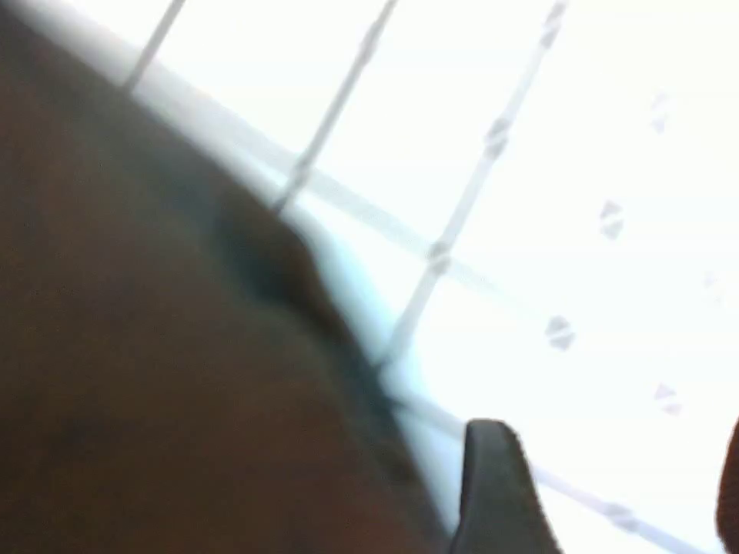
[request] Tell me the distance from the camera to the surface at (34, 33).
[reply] The camera is 16 cm from the surface at (34, 33).
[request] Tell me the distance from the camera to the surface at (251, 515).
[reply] The camera is 17 cm from the surface at (251, 515).
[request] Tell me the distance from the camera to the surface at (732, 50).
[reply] The camera is 25 cm from the surface at (732, 50).
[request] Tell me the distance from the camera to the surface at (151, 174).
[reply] The camera is 17 cm from the surface at (151, 174).
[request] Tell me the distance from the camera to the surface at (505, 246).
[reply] The camera is 21 cm from the surface at (505, 246).
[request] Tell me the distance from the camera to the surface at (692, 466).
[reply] The camera is 23 cm from the surface at (692, 466).
